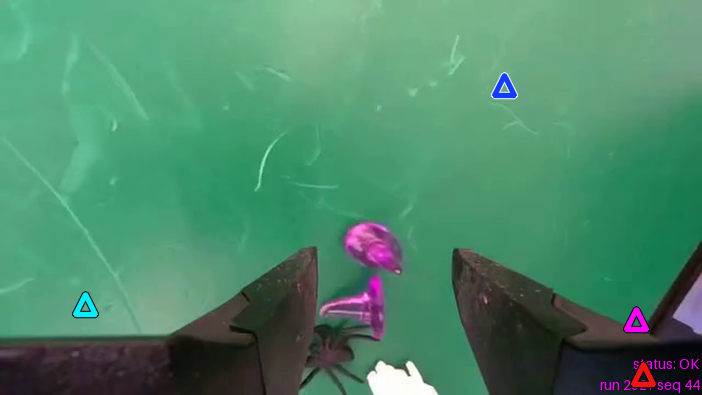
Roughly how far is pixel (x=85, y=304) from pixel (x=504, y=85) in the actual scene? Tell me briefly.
Around 152 mm.
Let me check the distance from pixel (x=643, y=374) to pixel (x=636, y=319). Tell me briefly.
It comes to 195 mm.
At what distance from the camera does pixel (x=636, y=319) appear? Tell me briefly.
Its depth is about 192 mm.
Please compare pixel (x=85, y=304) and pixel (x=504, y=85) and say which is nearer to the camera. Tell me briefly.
Pixel (x=85, y=304) is the nearer one.
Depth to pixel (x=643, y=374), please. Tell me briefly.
Estimated at 44 mm.
